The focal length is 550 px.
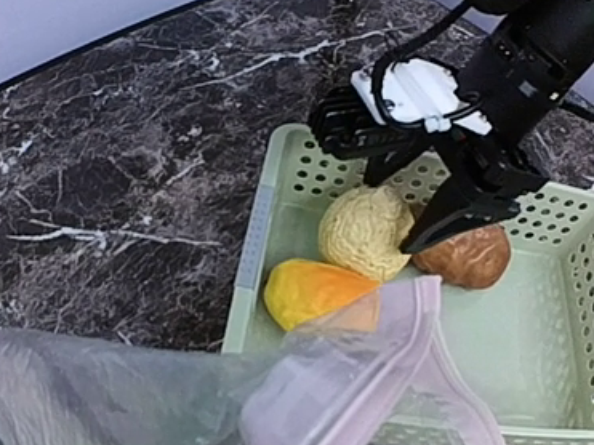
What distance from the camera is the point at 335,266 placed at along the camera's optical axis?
14.87 inches

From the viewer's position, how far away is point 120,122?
485 millimetres

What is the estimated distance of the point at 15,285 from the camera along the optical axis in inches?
14.51

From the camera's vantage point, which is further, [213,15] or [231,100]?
[213,15]

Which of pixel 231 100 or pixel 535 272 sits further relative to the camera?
pixel 231 100

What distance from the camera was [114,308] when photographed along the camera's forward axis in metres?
0.376

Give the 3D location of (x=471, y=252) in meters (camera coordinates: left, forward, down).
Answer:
(-0.132, 0.403, 0.024)

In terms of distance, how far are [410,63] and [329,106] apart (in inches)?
2.57

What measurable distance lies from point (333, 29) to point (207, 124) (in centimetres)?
23.6

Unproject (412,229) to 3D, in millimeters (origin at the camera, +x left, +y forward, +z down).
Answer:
(-74, 349, 5)

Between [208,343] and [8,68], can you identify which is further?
[8,68]

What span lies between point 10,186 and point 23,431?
228 mm

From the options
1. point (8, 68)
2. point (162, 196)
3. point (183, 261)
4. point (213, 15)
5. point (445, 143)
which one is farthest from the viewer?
point (213, 15)

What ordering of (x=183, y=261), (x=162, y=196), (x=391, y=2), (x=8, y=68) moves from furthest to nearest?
(x=391, y=2), (x=8, y=68), (x=162, y=196), (x=183, y=261)

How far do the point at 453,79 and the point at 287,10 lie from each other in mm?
395

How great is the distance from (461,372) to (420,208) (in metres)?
0.129

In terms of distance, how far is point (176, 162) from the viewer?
0.468 meters

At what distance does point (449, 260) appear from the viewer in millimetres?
403

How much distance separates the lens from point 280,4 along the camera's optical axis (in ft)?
2.145

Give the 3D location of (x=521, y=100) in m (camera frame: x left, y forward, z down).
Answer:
(-0.125, 0.283, -0.066)

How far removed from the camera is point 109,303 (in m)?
0.377

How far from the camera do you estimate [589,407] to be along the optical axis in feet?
1.207

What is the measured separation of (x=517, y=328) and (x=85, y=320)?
33.2cm
